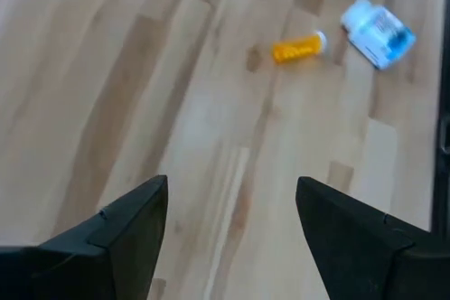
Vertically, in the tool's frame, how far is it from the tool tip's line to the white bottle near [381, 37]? Up by 52 mm
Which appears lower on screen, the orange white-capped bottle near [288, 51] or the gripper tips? The gripper tips
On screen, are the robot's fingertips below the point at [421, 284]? No
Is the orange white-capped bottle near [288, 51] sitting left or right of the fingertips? Right
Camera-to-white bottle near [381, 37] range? 350 mm
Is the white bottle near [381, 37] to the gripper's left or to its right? Right
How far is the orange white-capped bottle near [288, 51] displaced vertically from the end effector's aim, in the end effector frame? Up by 36 mm
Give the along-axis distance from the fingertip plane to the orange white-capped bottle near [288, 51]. 271 mm
